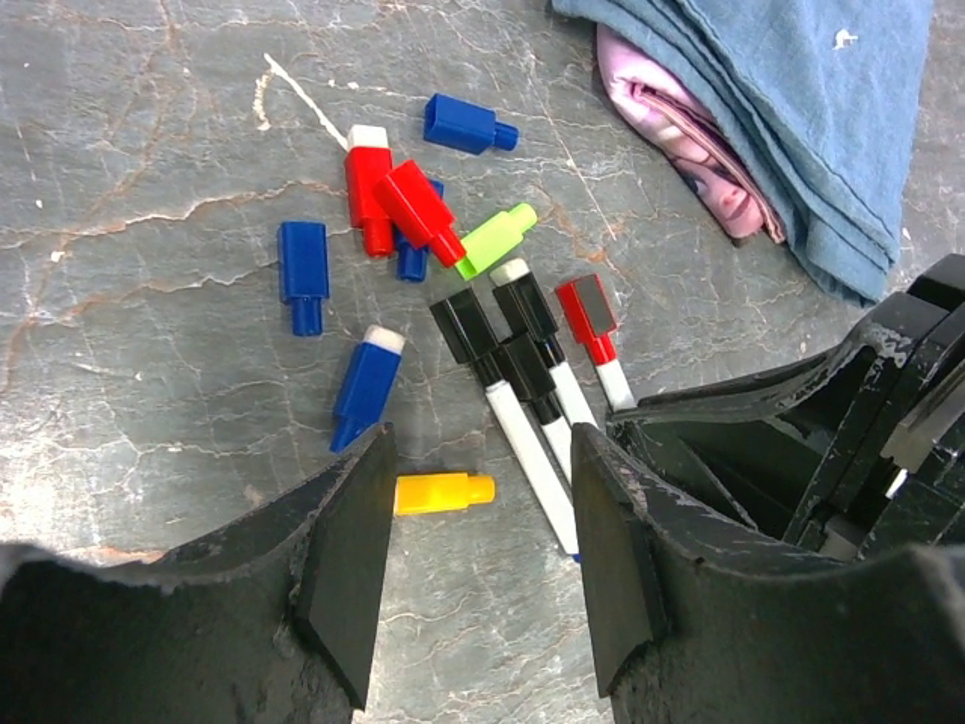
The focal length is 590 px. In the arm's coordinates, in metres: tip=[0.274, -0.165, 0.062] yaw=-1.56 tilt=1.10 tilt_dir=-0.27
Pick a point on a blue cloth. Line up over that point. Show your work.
Blue cloth: pixel (816, 116)
Where the gripper would land: (411, 441)
Error right in the image ~ 0.164 m
Error up in the image ~ 0.136 m
Image right, in the arm's axes = (cos(yaw), sin(yaw)) = (cos(-1.56), sin(-1.56)) = (0.011, -1.000)
Image up, in the arm's axes = (-sin(yaw), cos(yaw)) = (1.000, 0.011)
Move = error right * image right + error up * image up = 0.164 * (0.011, -1.000) + 0.136 * (1.000, 0.011) = (0.138, -0.163) m
New position = tip + move = (0.274, -0.165) + (0.138, -0.163) = (0.412, -0.328) m
Distance to move = sqrt(0.138**2 + (-0.163)**2) = 0.214 m
Lined up to begin with (within 0.02 m)? 0.214 >= 0.02, so no
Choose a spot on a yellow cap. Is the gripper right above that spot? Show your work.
Yellow cap: pixel (444, 490)
Where the gripper would land: (411, 441)
Error right in the image ~ 0.006 m
Error up in the image ~ -0.016 m
Image right, in the arm's axes = (cos(yaw), sin(yaw)) = (cos(-1.56), sin(-1.56)) = (0.011, -1.000)
Image up, in the arm's axes = (-sin(yaw), cos(yaw)) = (1.000, 0.011)
Move = error right * image right + error up * image up = 0.006 * (0.011, -1.000) + (-0.016) * (1.000, 0.011) = (-0.016, -0.006) m
New position = tip + move = (0.274, -0.165) + (-0.016, -0.006) = (0.258, -0.171) m
Distance to move = sqrt((-0.016)**2 + (-0.006)**2) = 0.017 m
Lined up (within 0.02 m)? 0.017 < 0.02, so yes
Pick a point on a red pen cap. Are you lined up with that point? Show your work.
Red pen cap: pixel (584, 302)
Where the gripper would land: (411, 441)
Error right in the image ~ 0.063 m
Error up in the image ~ 0.050 m
Image right, in the arm's axes = (cos(yaw), sin(yaw)) = (cos(-1.56), sin(-1.56)) = (0.011, -1.000)
Image up, in the arm's axes = (-sin(yaw), cos(yaw)) = (1.000, 0.011)
Move = error right * image right + error up * image up = 0.063 * (0.011, -1.000) + 0.050 * (1.000, 0.011) = (0.051, -0.062) m
New position = tip + move = (0.274, -0.165) + (0.051, -0.062) = (0.325, -0.227) m
Distance to move = sqrt(0.051**2 + (-0.062)**2) = 0.080 m
Lined up (within 0.02 m)? 0.080 >= 0.02, so no
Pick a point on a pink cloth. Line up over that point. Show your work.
Pink cloth: pixel (649, 97)
Where the gripper would land: (411, 441)
Error right in the image ~ 0.094 m
Error up in the image ~ 0.139 m
Image right, in the arm's axes = (cos(yaw), sin(yaw)) = (cos(-1.56), sin(-1.56)) = (0.011, -1.000)
Image up, in the arm's axes = (-sin(yaw), cos(yaw)) = (1.000, 0.011)
Move = error right * image right + error up * image up = 0.094 * (0.011, -1.000) + 0.139 * (1.000, 0.011) = (0.140, -0.092) m
New position = tip + move = (0.274, -0.165) + (0.140, -0.092) = (0.414, -0.257) m
Distance to move = sqrt(0.140**2 + (-0.092)**2) = 0.168 m
Lined up to begin with (within 0.02 m)? 0.168 >= 0.02, so no
